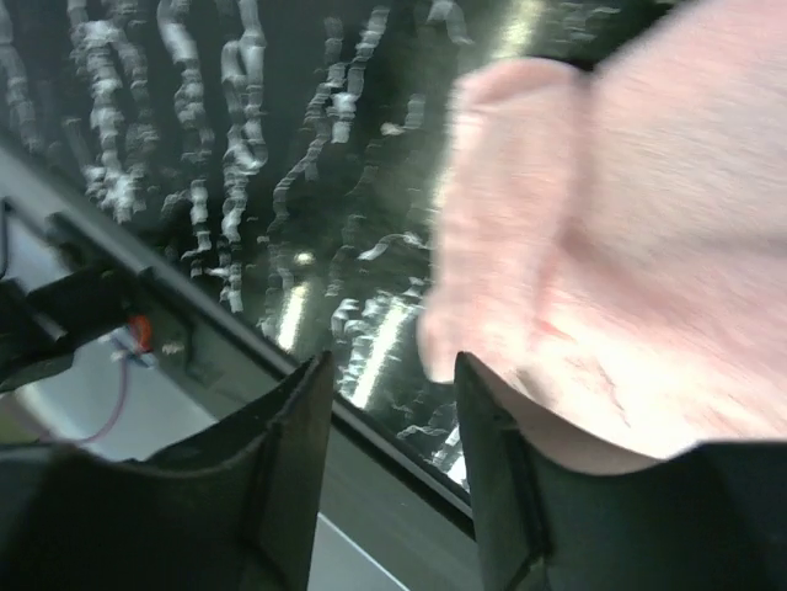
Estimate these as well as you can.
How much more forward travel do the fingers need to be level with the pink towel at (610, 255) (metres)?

~0.07 m

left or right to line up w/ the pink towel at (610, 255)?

right

